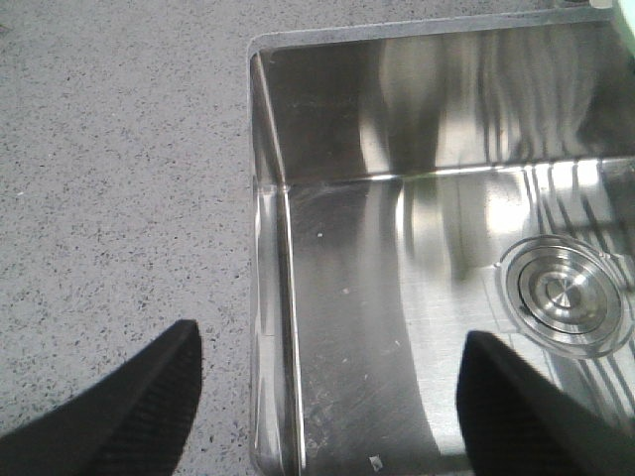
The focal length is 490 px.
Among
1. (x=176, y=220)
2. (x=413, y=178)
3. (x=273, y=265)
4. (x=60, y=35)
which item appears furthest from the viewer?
(x=413, y=178)

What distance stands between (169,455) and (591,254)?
1.761ft

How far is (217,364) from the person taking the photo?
10.45 inches

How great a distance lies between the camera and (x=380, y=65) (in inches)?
17.32

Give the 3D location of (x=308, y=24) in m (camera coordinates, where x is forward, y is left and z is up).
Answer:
(0.418, -0.002, 0.164)

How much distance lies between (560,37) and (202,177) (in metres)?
0.340

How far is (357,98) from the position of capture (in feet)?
1.535

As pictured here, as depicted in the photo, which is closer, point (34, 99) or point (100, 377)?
point (100, 377)

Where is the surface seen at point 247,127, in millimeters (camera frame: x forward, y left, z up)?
(355, 42, 65)

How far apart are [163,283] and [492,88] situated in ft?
1.192

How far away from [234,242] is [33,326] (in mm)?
122

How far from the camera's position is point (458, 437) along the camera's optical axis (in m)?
0.429

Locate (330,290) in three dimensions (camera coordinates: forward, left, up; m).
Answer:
(0.493, -0.025, -0.074)

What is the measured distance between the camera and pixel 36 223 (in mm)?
314

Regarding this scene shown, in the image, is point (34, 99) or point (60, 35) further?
point (60, 35)

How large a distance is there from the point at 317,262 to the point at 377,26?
234 millimetres

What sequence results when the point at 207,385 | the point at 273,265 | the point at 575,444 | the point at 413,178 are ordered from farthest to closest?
the point at 413,178, the point at 273,265, the point at 207,385, the point at 575,444

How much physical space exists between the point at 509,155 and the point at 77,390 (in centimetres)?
49.2

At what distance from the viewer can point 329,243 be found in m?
0.522

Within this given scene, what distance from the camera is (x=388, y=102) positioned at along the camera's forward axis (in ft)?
1.562

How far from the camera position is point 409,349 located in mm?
464

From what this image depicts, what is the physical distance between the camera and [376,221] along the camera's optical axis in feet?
1.762
